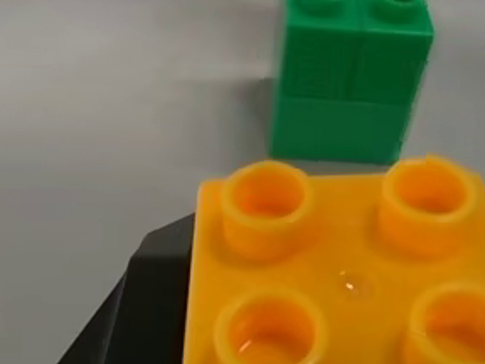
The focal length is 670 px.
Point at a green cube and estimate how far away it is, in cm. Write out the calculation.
Position in the image: (393, 14)
Edges: (361, 25), (431, 26)
Apparent size = √((431 - 361)² + (26 - 25)²) = 70 px
True size ≈ 1.5 cm
Distance from the camera = focal length · true size / apparent size = 670 · 1.5 / 70 = 14.4 cm
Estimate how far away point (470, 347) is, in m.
0.06
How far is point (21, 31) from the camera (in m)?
0.19
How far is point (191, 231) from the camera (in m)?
0.08
